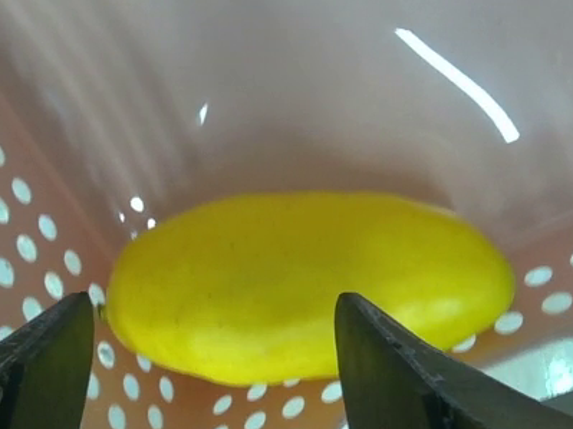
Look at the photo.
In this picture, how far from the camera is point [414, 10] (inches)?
7.7 inches.

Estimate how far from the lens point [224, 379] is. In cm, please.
18.6 centimetres.

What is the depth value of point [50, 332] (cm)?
10.6 centimetres.

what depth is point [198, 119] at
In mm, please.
211 millimetres.

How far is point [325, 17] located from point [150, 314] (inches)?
4.2 inches.

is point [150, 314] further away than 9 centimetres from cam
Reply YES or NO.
YES.

